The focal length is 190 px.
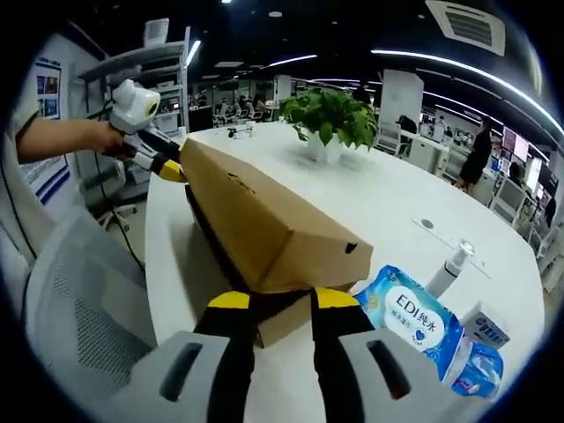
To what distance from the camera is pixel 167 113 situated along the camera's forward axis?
164.9cm

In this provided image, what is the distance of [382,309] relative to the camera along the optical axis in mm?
175

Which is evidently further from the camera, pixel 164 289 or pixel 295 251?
pixel 164 289

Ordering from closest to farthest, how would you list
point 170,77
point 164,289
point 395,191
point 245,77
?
1. point 164,289
2. point 395,191
3. point 170,77
4. point 245,77

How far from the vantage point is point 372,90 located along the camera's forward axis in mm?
4598

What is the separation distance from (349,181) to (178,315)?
1.849 feet

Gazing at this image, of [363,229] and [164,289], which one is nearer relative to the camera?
[164,289]

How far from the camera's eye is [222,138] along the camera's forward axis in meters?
1.072

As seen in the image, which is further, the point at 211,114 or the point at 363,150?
the point at 211,114

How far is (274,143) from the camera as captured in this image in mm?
955

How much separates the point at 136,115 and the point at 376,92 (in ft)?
20.550

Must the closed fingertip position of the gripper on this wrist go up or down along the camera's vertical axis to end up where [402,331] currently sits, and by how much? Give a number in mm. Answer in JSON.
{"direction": "down", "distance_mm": 88}

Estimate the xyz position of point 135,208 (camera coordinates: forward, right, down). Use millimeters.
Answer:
(1633, -1684, 0)

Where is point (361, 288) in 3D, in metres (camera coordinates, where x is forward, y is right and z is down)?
(0.244, 0.119, 0.121)

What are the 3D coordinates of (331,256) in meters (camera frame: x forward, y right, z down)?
(0.117, 0.032, 0.032)

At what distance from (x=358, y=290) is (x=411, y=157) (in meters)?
3.064

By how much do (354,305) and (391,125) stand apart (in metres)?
3.448

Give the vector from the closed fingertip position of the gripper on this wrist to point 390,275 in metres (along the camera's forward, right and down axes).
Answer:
(0.088, 0.140, 0.038)

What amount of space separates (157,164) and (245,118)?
19.415ft

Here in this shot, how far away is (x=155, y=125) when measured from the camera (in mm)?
1636

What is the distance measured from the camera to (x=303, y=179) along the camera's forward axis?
0.563 m

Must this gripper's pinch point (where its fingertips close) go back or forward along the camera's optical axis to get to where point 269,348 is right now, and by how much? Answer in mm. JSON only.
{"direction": "forward", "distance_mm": 44}

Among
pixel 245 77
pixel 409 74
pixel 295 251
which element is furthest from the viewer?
pixel 245 77

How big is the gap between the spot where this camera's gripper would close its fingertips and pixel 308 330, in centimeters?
11.9

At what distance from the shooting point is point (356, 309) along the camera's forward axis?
7.9 cm

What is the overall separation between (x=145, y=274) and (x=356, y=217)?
44.5cm

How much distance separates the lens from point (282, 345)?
0.576 ft
